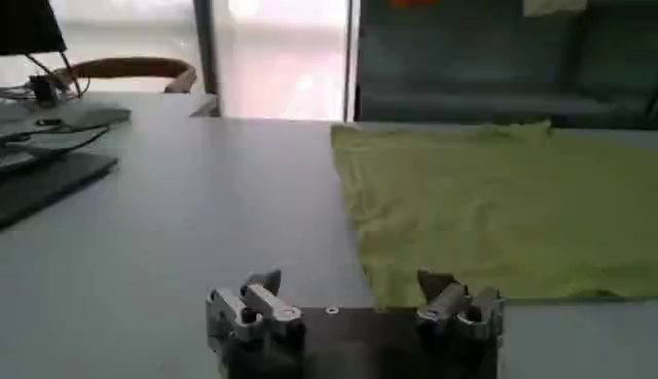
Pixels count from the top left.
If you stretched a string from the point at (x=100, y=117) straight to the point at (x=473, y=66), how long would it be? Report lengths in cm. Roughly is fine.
approx. 142 cm
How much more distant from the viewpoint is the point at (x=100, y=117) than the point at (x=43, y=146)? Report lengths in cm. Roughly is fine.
approx. 11 cm
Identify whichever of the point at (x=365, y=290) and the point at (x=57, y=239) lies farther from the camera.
the point at (x=57, y=239)
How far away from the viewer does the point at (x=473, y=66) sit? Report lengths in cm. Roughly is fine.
approx. 147 cm
